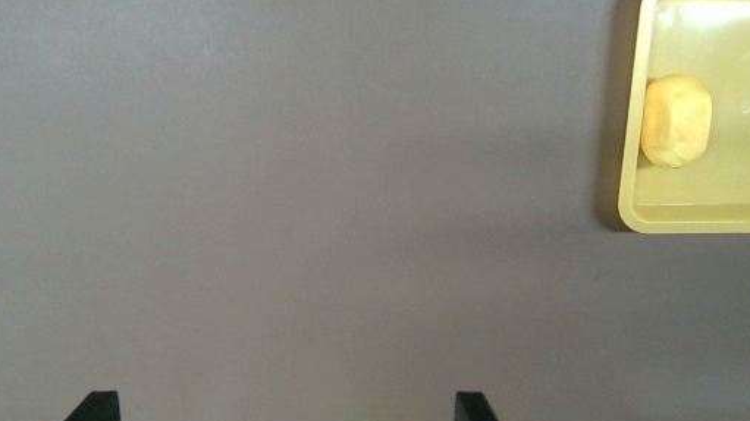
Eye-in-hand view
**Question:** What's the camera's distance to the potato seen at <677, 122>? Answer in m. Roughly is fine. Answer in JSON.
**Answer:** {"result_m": 0.56}

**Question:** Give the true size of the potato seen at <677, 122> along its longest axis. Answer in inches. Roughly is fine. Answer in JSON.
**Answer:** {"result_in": 4}

